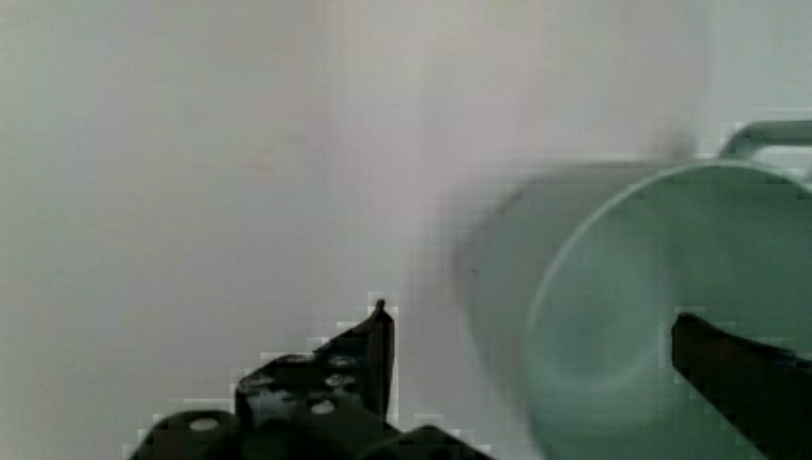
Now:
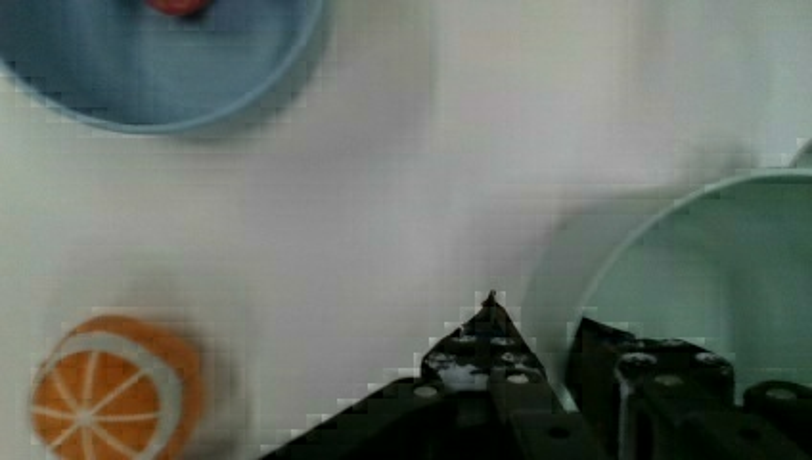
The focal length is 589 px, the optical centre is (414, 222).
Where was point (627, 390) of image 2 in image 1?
on the gripper
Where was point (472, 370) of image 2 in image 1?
on the gripper
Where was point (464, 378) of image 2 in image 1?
on the gripper
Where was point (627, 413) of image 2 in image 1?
on the gripper
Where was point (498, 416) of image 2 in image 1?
on the gripper
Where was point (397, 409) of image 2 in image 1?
on the gripper
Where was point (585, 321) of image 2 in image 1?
on the gripper
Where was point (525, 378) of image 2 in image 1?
on the gripper
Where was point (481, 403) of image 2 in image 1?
on the gripper
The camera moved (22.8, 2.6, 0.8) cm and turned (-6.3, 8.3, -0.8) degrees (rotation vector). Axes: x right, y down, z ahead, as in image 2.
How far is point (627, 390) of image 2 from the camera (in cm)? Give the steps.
Same point in image 1: it moves with the camera, so can't triangulate
Estimated depth ≈ 12.3 cm
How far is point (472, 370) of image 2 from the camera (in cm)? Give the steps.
Same point in image 1: it moves with the camera, so can't triangulate
Estimated depth ≈ 12.4 cm
